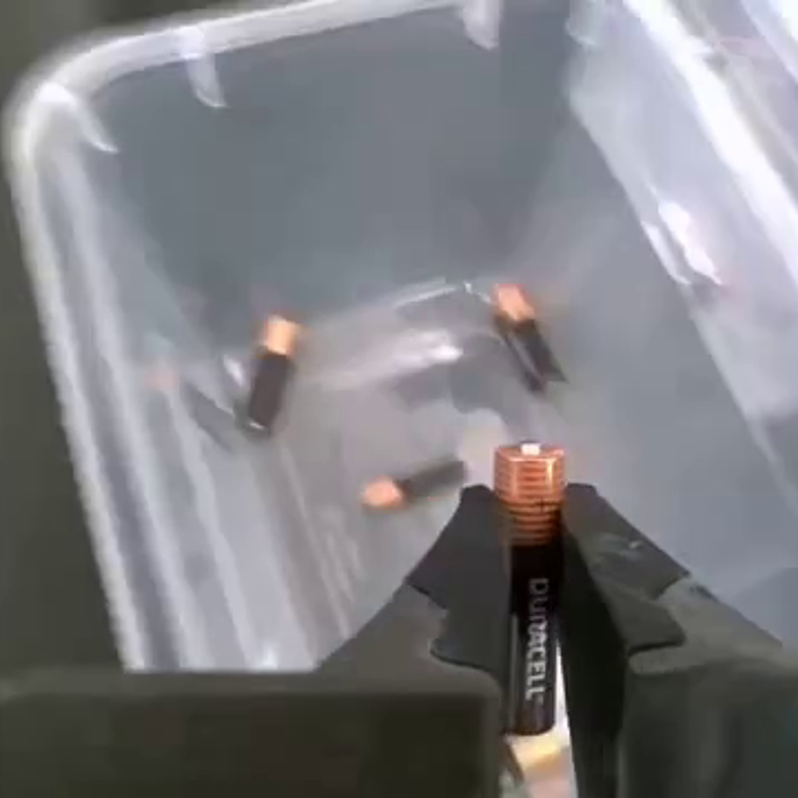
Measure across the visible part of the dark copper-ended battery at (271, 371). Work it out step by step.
Real size ≈ 5.2 cm
Endpoints: (254, 431), (286, 320)
Apparent size = sqrt((286 - 254)^2 + (431 - 320)^2) = 116 px
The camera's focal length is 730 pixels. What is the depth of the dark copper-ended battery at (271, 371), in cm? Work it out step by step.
Distance = focal length * real size / apparent size = 730 * 5.2 / 116 = 32.7 cm
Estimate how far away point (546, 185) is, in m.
0.299
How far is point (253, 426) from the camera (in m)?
0.311
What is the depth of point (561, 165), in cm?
28.6
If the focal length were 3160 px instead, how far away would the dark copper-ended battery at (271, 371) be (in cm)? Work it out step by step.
Distance = focal length * real size / apparent size = 3160 * 5.2 / 116 = 141.7 cm
